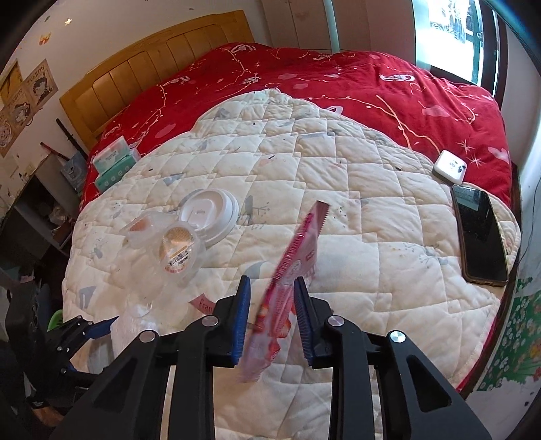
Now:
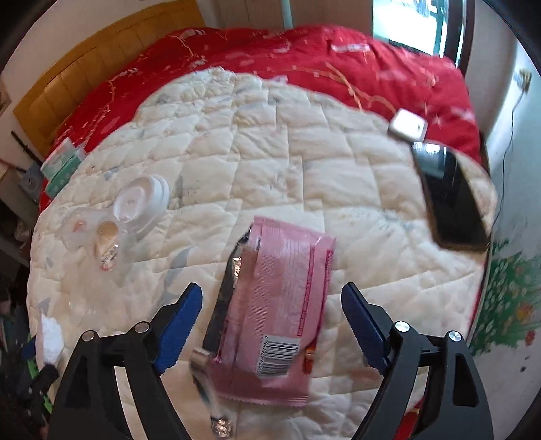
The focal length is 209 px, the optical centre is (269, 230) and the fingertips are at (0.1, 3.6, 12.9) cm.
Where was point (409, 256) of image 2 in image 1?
[442, 286]
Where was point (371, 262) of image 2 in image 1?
[413, 289]
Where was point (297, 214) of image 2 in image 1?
[357, 244]
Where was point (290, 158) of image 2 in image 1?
[350, 192]
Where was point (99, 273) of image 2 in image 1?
[160, 273]
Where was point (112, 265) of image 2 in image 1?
[180, 268]
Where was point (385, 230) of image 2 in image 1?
[425, 263]
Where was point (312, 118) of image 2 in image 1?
[368, 154]
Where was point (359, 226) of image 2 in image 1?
[406, 258]
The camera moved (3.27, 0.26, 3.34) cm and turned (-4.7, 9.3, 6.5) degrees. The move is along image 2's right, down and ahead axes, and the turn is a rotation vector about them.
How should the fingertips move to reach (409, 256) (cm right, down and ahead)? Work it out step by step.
In image 1: (442, 286)
Lens distortion: too large to triangulate
Estimated depth ≈ 14.0 cm
Right of the camera ≈ 11.3 cm
Down from the camera ≈ 2.1 cm
From the fingertips = (right, down, depth) - fingertips = (11.3, 2.1, 14.0) - (0.1, 3.6, 12.9) = (11.2, -1.5, 1.1) cm
Between the fingers? no
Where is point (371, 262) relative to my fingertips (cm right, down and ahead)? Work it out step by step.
In image 1: (413, 289)
Lens distortion: too large to triangulate
Estimated depth ≈ 14.1 cm
Right of the camera ≈ 7.6 cm
Down from the camera ≈ 2.4 cm
From the fingertips = (right, down, depth) - fingertips = (7.6, 2.4, 14.1) - (0.1, 3.6, 12.9) = (7.5, -1.2, 1.2) cm
Between the fingers? no
